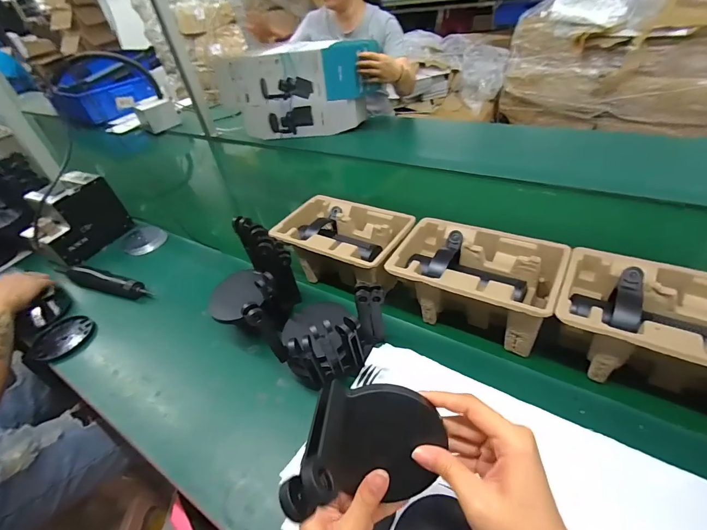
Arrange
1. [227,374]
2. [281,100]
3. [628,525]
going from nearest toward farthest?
[628,525] < [227,374] < [281,100]

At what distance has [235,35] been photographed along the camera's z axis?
202.7 centimetres

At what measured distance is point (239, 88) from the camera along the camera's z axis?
46.56 inches

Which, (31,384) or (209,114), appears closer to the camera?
(31,384)

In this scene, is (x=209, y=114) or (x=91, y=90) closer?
(x=209, y=114)

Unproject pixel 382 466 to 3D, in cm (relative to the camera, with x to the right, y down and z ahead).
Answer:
(2.3, 16.1, 28.8)

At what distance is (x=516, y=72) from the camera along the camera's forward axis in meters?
1.790

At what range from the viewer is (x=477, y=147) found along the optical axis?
64.82 inches

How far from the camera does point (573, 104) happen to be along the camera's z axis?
173.4 centimetres

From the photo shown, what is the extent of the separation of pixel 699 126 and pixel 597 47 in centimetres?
55.5

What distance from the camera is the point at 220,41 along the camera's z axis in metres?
2.059

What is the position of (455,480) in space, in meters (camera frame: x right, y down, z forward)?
(0.074, 0.155, 0.259)

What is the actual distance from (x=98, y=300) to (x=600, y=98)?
2060 mm

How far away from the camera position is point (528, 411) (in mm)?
412

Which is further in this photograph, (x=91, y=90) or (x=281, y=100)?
(x=91, y=90)

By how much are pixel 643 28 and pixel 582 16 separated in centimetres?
24.8

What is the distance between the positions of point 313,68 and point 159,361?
0.941 m

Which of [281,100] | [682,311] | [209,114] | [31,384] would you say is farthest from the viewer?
[209,114]

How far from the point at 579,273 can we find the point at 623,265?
50mm

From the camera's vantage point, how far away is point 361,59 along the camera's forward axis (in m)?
1.080

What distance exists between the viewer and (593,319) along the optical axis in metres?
0.407

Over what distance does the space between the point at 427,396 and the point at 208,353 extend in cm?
43.7

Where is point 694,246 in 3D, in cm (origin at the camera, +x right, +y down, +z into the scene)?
(88.6, -4.8, 93.7)
